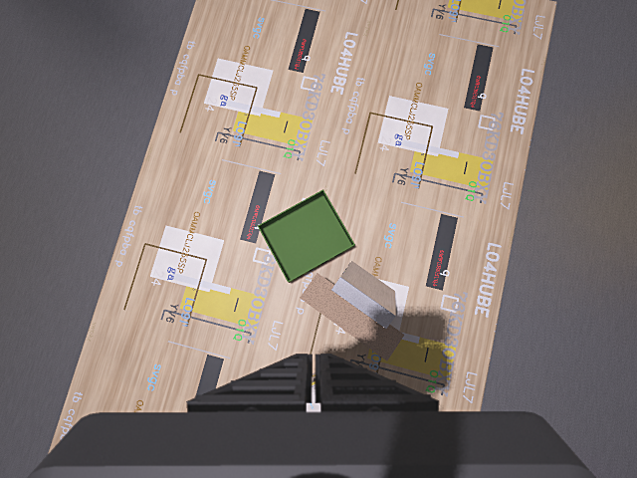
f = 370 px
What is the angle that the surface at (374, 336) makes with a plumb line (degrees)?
90
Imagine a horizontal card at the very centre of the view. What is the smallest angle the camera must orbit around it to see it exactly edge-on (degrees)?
82
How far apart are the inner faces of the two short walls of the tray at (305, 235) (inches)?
4.0
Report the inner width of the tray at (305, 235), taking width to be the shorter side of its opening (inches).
3.4
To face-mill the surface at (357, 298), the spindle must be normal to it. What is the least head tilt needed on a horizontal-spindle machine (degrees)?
74
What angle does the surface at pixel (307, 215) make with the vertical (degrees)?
90
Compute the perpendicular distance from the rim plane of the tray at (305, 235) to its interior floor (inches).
0.9
